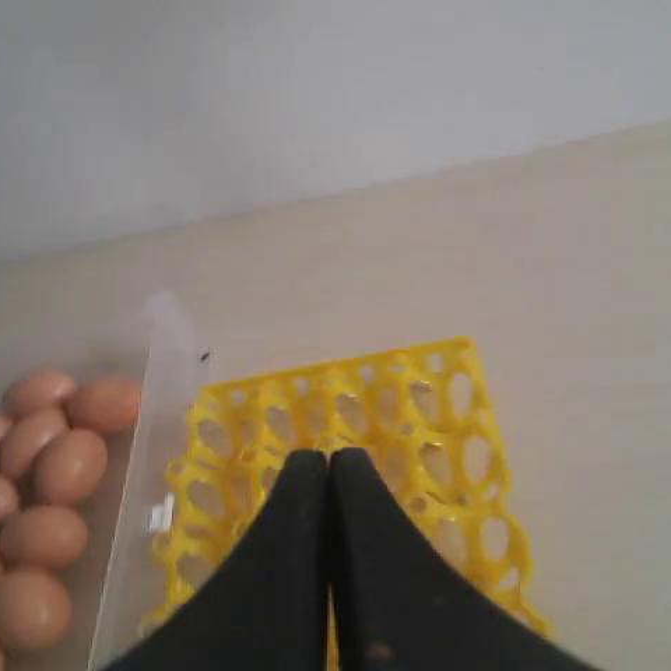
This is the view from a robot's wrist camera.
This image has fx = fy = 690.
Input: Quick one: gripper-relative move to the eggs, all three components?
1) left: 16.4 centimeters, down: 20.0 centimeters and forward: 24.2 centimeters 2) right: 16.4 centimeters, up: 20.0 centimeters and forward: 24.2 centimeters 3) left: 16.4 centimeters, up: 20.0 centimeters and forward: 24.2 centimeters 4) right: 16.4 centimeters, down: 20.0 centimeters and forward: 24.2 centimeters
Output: 1
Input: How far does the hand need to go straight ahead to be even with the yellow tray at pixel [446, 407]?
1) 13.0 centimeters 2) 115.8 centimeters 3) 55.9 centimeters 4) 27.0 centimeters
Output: 4
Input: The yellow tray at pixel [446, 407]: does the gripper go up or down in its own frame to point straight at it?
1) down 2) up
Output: 1
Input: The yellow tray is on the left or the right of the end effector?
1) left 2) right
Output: 2
